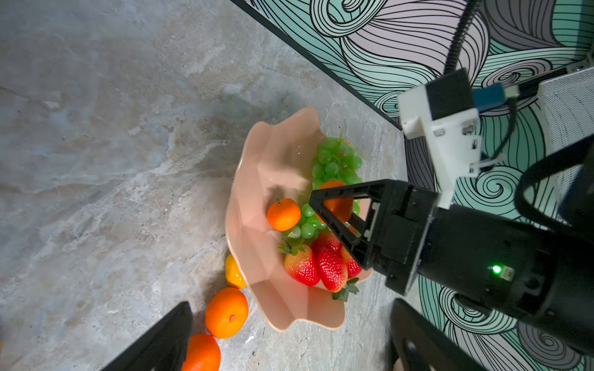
The point at (196, 173) or the point at (515, 335): which one is nearer the camera?

The point at (196, 173).

What's the distance from my viewpoint to the point at (312, 156)?

12.3in.

I want the one farther from the camera, the point at (69, 219) or the point at (163, 276).

The point at (163, 276).

Is the separation between the point at (160, 357) and the camera under 4in? Yes or no?

Yes.

Work out how far the point at (191, 283) is from the camera's viewpoint.

8.4in.

